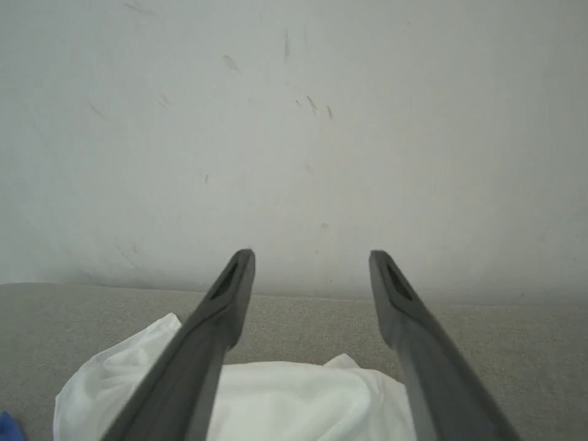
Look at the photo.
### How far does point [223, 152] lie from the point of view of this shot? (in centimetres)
36.8 cm

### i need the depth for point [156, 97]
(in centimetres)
34.5 cm

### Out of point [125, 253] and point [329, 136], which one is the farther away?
point [125, 253]

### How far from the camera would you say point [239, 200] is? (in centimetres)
40.9 cm

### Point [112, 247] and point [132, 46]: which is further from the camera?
point [112, 247]

